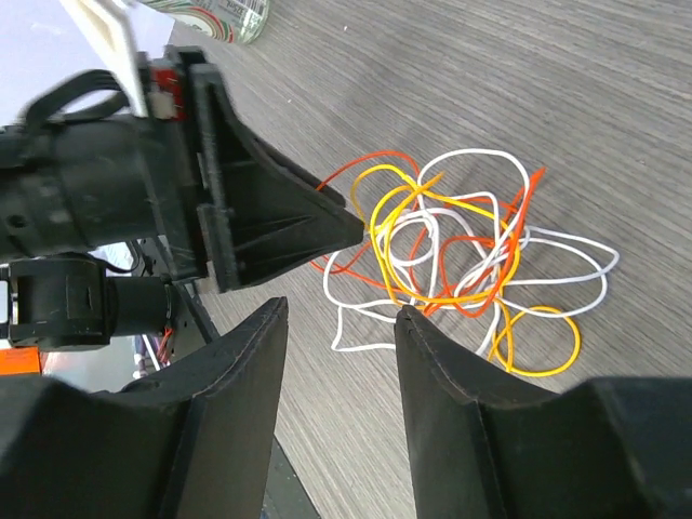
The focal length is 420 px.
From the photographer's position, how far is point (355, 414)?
0.288m

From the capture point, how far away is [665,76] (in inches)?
7.13

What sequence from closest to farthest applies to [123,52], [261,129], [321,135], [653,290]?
[123,52] → [653,290] → [321,135] → [261,129]

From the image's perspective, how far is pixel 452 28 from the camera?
252 mm

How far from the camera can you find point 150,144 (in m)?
0.155

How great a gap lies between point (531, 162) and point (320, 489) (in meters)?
0.261

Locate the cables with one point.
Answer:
(454, 202)

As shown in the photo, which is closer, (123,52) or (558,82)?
(123,52)

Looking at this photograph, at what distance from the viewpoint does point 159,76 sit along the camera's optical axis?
0.498 ft

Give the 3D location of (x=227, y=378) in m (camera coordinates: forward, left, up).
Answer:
(0.080, 0.023, -0.023)

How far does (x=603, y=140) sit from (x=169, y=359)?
17.17 inches

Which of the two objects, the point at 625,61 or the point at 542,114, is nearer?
the point at 625,61

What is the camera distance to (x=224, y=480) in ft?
0.245

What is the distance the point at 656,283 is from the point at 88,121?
243mm

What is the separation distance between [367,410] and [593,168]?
195 millimetres

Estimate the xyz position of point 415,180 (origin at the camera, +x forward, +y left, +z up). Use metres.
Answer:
(0.264, -0.042, 0.049)

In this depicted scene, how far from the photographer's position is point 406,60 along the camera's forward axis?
0.274 metres

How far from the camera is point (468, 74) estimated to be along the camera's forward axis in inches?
9.57
